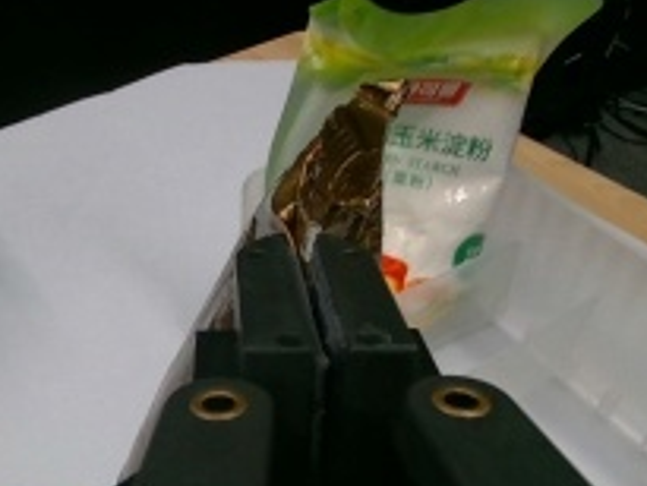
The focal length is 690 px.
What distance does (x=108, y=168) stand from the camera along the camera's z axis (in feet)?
1.661

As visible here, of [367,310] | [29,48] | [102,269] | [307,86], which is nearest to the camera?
[367,310]

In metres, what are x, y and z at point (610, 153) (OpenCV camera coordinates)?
(0.699, -0.222, 1.780)

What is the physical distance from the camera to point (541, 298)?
372 mm

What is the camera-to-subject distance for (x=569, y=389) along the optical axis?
373 mm

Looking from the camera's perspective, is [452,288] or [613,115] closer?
[452,288]

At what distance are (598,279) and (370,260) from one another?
0.879ft

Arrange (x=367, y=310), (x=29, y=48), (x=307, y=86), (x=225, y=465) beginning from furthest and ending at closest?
(x=29, y=48) → (x=307, y=86) → (x=367, y=310) → (x=225, y=465)

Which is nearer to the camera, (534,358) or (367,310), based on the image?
(367,310)

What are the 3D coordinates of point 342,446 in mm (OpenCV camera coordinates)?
(2, 23, 80)

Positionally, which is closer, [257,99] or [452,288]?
[452,288]

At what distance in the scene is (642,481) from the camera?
1.106ft

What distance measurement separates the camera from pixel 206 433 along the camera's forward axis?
6.4 centimetres

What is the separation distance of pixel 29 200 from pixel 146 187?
0.084 m

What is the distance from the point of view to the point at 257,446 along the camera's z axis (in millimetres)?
63

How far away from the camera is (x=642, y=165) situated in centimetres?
174.5

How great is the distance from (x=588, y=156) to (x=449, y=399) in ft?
5.964

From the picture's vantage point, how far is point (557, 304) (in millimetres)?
365

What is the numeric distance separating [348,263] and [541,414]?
0.292 m

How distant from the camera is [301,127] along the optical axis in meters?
0.326

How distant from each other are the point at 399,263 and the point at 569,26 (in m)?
0.136

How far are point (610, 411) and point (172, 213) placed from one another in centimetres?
29.1

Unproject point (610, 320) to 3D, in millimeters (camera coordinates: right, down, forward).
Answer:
(134, 37, 342)
